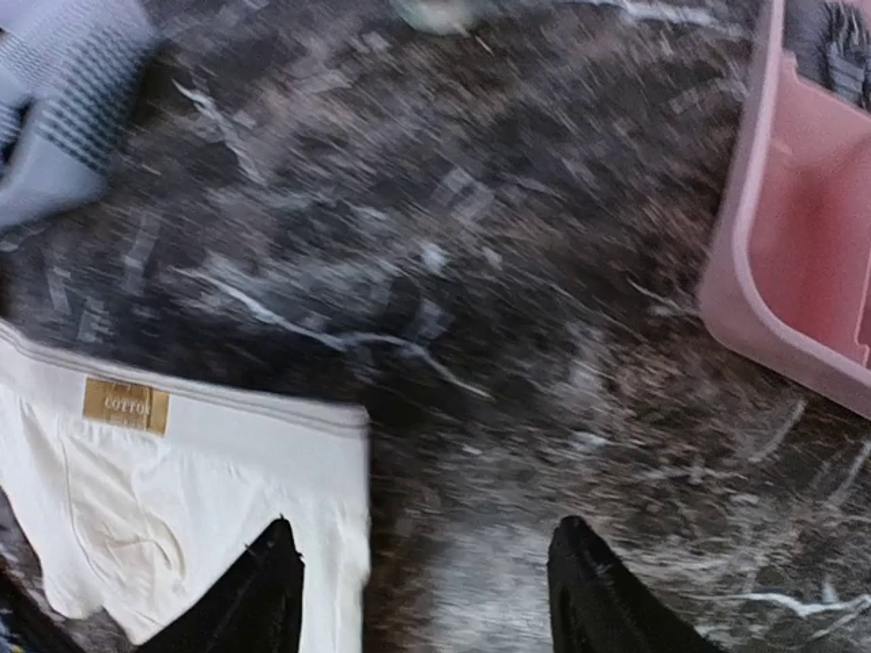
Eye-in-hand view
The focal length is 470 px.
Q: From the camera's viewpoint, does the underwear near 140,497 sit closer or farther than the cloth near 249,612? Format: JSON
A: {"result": "farther"}
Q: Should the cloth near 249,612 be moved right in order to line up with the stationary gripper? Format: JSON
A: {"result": true}
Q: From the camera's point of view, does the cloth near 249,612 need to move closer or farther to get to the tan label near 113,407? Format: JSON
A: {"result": "farther"}
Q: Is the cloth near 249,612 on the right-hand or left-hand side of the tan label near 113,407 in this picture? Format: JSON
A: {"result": "right"}
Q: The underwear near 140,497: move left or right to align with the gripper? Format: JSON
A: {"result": "right"}
